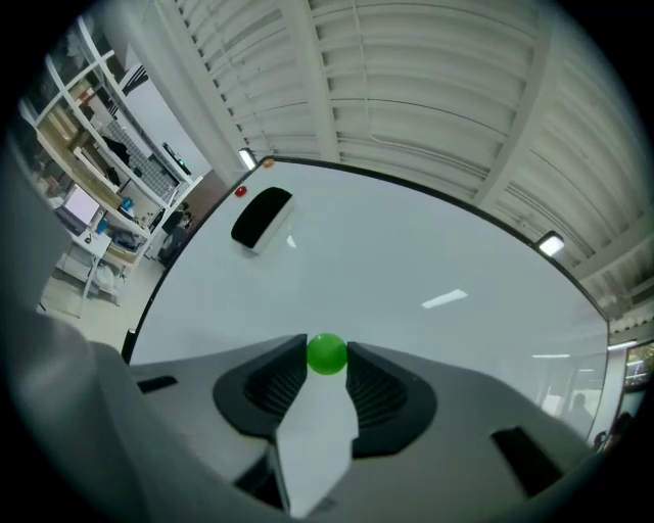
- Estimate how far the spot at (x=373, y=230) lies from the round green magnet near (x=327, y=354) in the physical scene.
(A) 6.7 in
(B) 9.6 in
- A
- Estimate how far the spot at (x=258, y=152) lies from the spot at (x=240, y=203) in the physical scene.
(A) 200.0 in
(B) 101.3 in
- B
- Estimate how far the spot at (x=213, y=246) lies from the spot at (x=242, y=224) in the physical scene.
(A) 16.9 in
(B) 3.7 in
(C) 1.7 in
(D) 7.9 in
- B
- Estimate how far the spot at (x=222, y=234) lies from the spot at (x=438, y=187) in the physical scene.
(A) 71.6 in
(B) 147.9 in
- A
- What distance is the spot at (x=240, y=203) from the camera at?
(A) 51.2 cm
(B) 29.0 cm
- B
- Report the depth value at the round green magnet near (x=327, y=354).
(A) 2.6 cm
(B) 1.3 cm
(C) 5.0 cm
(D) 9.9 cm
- D
